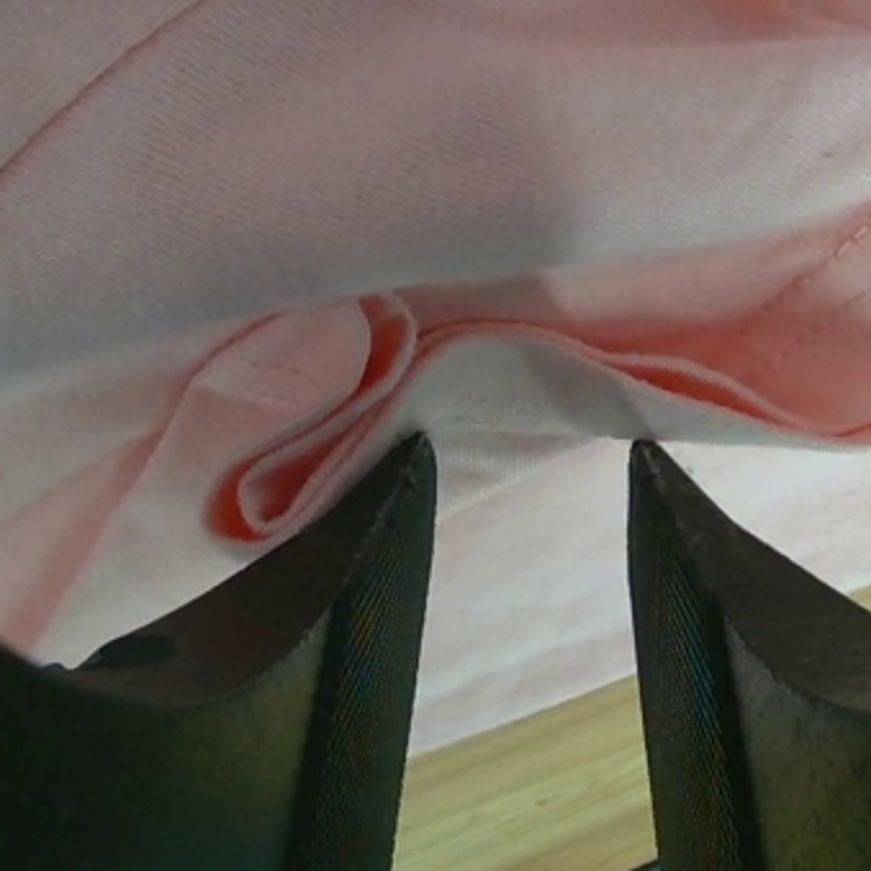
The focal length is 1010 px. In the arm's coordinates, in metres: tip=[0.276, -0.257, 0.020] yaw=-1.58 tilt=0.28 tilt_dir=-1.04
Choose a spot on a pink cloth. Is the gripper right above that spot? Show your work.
Pink cloth: pixel (224, 93)
Where the gripper would land: (526, 454)
Offset right in the image ≈ -0.030 m
Offset up in the image ≈ 0.073 m
Image right, in the arm's axes = (cos(yaw), sin(yaw)) = (cos(-1.58), sin(-1.58)) = (-0.009, -1.000)
Image up, in the arm's axes = (-sin(yaw), cos(yaw)) = (1.000, -0.009)
Move = offset right × image right + offset up × image up = -0.030 × (-0.009, -1.000) + 0.073 × (1.000, -0.009) = (0.073, 0.029) m
New position = tip + move = (0.276, -0.257) + (0.073, 0.029) = (0.349, -0.228) m
Distance to move = √(0.073² + 0.029²) = 0.079 m
Lined up (within 0.02 m)? 0.079 ≥ 0.02, so no
